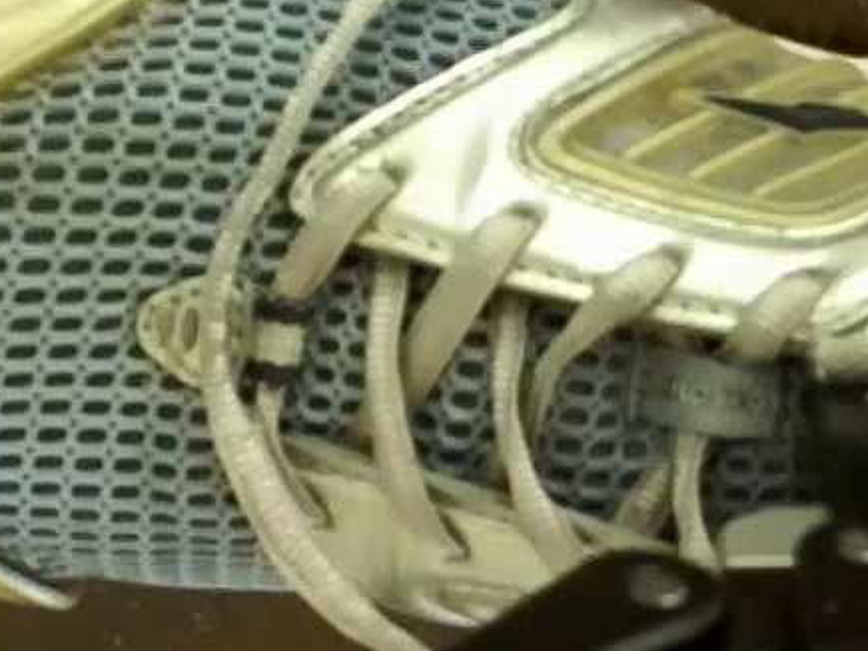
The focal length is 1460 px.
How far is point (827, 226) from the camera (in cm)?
17.6
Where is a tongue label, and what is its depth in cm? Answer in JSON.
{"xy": [699, 396], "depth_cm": 17.4}
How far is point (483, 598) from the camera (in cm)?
18.2
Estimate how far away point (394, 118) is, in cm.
17.9
